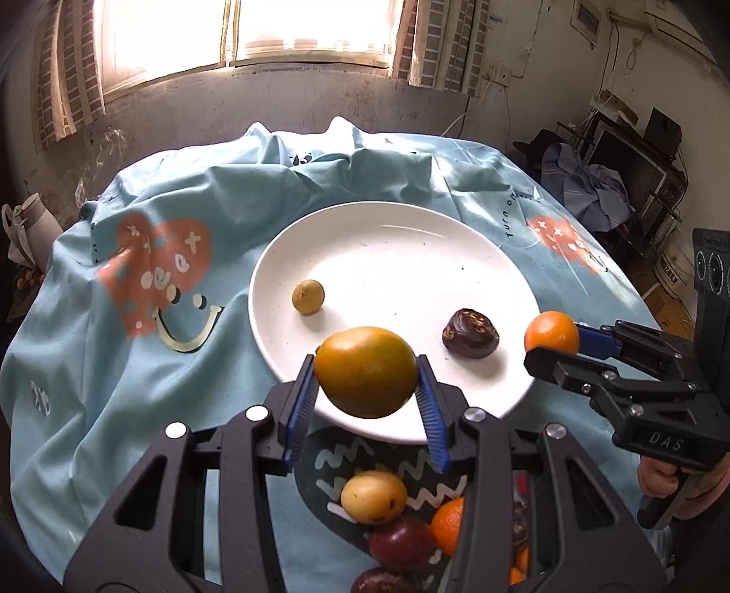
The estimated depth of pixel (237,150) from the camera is 41.3cm.
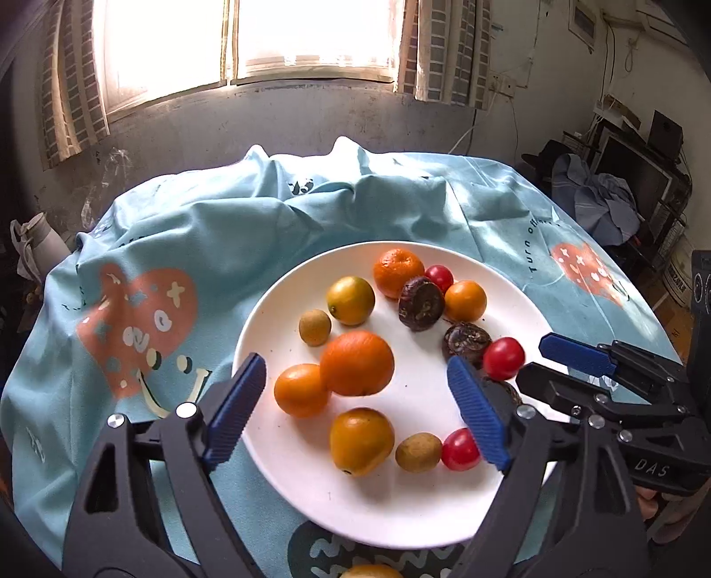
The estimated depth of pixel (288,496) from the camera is 10.6cm.
